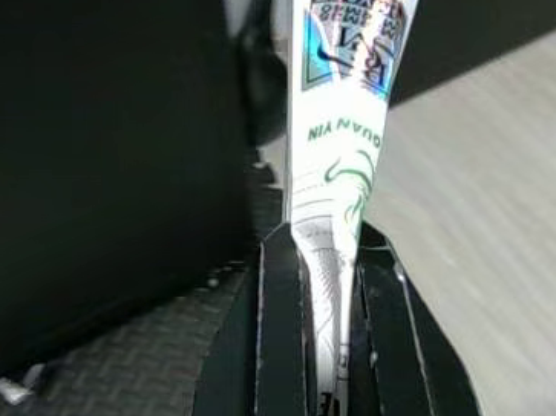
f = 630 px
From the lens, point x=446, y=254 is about 978 millimetres away.
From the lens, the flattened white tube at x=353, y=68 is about 103 millimetres away.
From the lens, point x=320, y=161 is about 98 millimetres away.
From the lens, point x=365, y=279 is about 87 millimetres away.
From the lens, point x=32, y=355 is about 869 millimetres away.
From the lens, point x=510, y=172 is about 1067 millimetres away.
